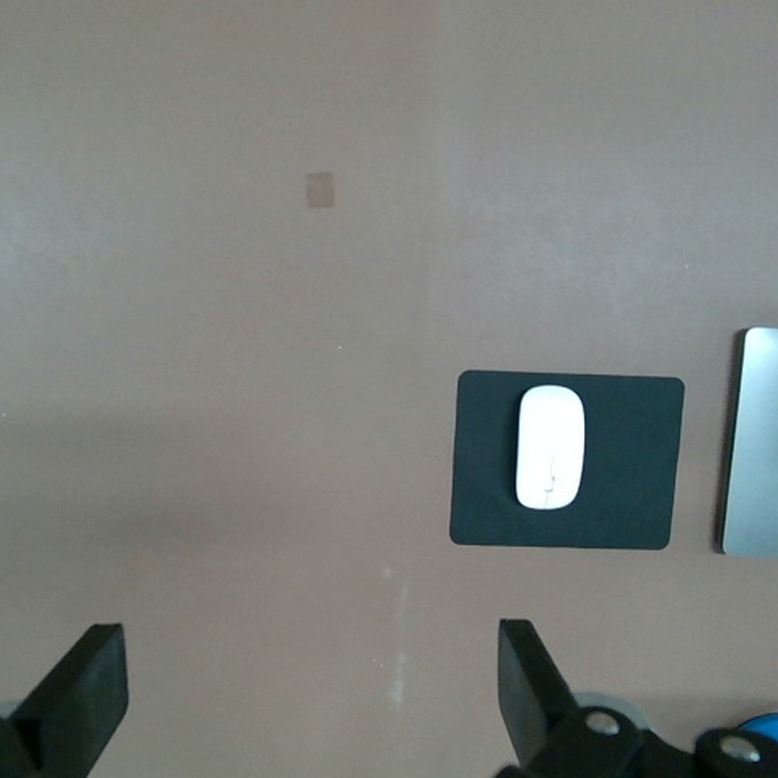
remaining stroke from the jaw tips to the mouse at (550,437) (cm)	39.1
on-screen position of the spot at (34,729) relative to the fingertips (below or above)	below
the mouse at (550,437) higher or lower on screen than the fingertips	higher
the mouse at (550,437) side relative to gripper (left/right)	right
